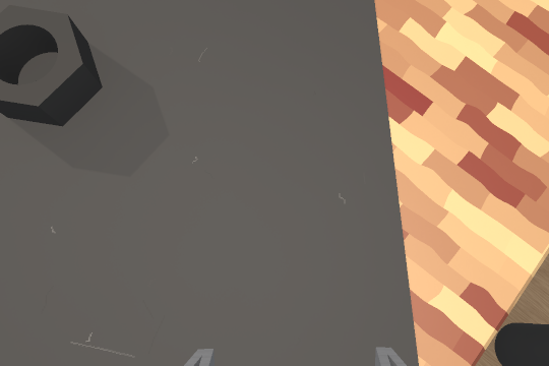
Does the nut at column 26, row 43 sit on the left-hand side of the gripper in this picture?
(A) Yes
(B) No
(A) Yes

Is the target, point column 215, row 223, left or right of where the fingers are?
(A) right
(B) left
(B) left

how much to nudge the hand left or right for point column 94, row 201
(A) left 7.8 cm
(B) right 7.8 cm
(A) left 7.8 cm

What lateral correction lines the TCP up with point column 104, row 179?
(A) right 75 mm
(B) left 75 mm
(B) left 75 mm

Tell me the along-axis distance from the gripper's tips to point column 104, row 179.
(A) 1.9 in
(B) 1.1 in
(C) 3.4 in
(C) 3.4 in

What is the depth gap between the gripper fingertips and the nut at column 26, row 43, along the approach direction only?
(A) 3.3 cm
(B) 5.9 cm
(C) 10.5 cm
(C) 10.5 cm

